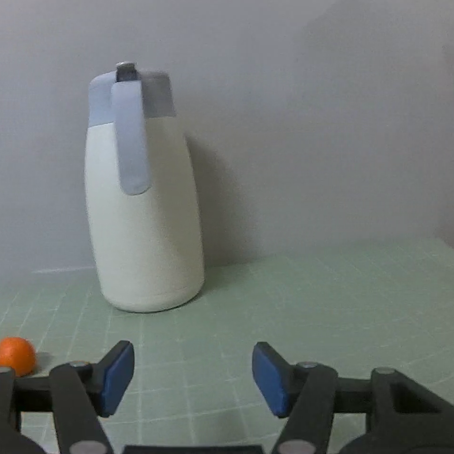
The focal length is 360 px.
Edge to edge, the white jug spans 4.7 in.
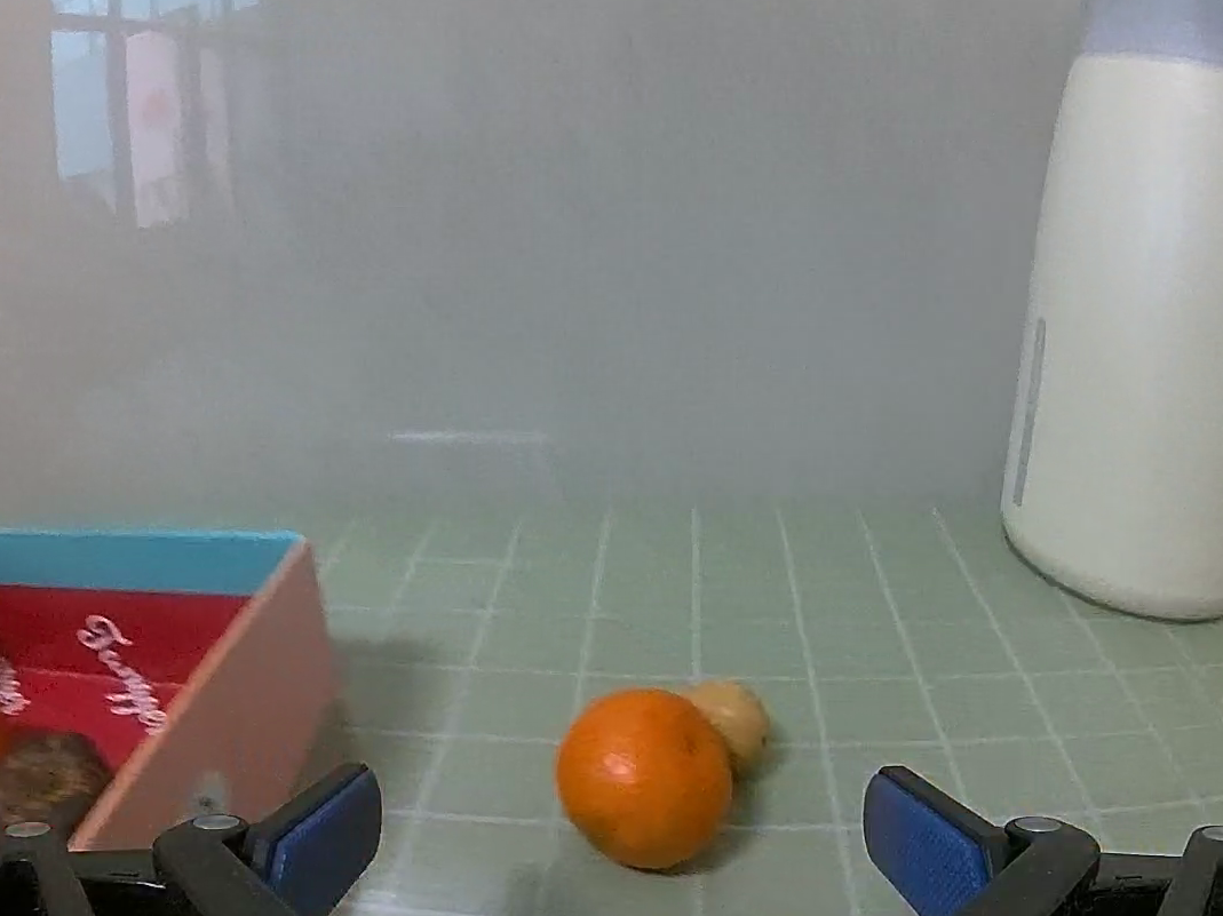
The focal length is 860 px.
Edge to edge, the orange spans 1.6 in.
